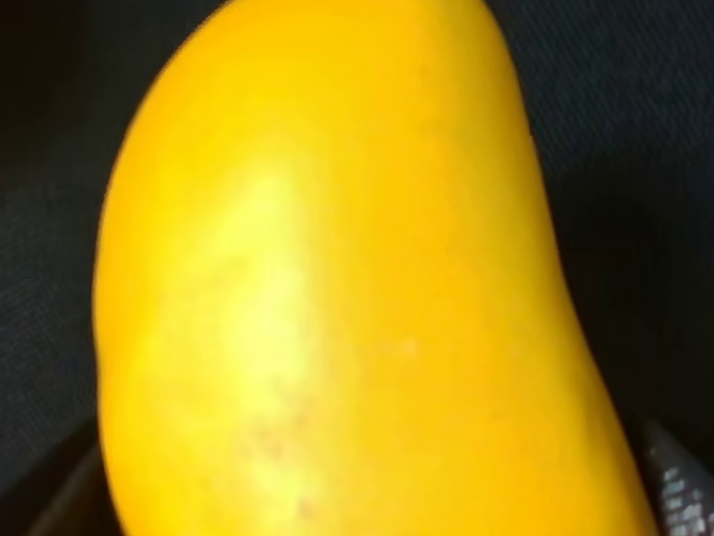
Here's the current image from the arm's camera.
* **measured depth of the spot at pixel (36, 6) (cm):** 22.9
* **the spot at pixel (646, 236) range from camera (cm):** 23.4
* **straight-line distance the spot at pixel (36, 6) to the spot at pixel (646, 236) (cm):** 17.2
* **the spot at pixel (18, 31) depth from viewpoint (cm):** 23.0
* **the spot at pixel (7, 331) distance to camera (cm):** 24.1
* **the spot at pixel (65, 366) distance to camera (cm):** 24.2
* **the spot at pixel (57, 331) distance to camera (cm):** 24.1
